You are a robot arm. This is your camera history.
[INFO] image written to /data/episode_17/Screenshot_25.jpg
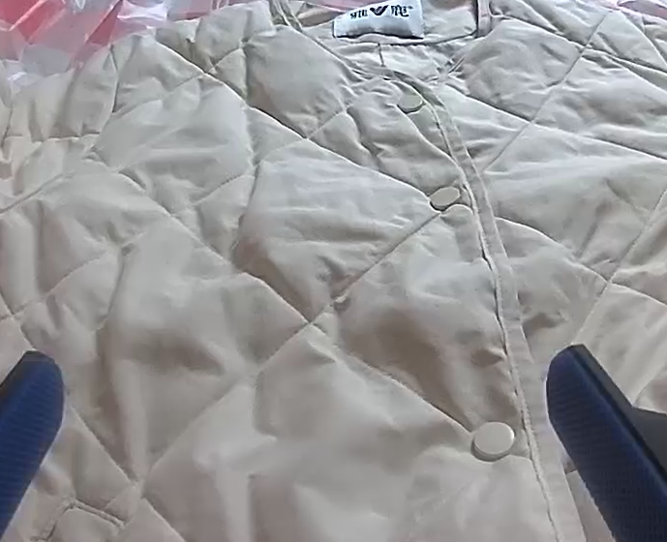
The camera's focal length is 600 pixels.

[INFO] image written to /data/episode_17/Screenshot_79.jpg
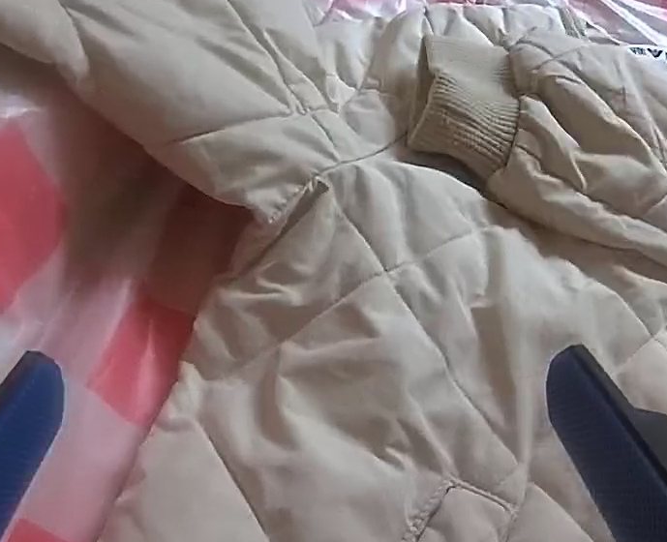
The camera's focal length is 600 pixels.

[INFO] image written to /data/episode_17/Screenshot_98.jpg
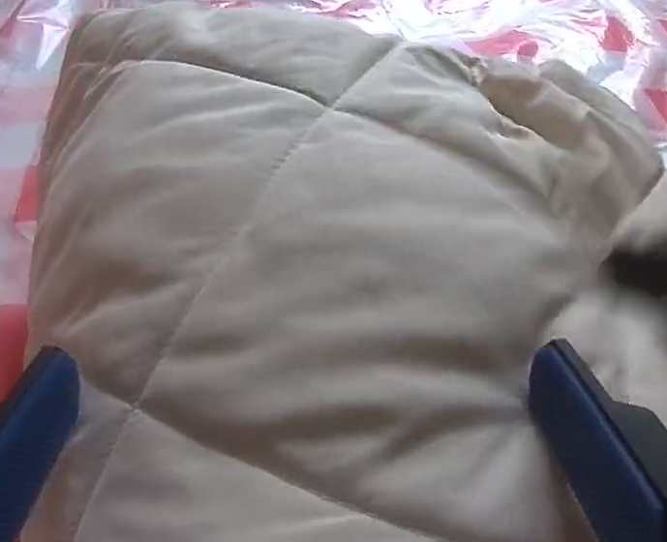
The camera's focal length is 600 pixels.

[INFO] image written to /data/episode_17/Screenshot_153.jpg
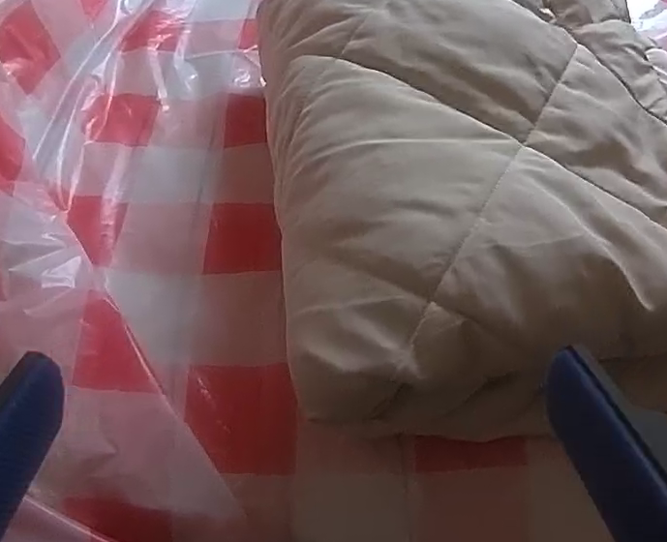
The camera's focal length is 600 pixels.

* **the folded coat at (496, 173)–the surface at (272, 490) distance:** 17.1 cm
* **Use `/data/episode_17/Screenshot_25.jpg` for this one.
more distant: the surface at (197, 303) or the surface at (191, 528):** the surface at (197, 303)
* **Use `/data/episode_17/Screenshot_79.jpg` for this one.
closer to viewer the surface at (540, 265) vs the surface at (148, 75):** the surface at (148, 75)
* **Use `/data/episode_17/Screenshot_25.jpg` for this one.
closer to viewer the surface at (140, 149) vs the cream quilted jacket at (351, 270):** the cream quilted jacket at (351, 270)
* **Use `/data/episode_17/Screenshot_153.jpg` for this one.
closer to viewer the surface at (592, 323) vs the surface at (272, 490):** the surface at (592, 323)
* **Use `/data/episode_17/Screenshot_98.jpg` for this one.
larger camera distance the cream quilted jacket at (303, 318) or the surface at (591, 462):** the cream quilted jacket at (303, 318)
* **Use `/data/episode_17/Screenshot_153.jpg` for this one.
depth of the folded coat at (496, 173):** 23.0 cm
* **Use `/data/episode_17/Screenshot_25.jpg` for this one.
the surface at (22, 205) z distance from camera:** 26.2 cm
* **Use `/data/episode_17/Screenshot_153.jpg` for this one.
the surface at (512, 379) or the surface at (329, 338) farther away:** the surface at (512, 379)
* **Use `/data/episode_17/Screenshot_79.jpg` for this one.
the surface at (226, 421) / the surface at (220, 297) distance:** 5.2 cm
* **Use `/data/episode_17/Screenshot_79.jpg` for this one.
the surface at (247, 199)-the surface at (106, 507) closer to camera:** the surface at (106, 507)
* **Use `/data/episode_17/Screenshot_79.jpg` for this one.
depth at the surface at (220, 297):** 23.8 cm
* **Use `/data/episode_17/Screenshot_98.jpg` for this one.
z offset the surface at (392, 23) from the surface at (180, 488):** 33.9 cm
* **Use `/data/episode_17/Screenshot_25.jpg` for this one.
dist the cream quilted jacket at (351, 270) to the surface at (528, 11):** 28.3 cm
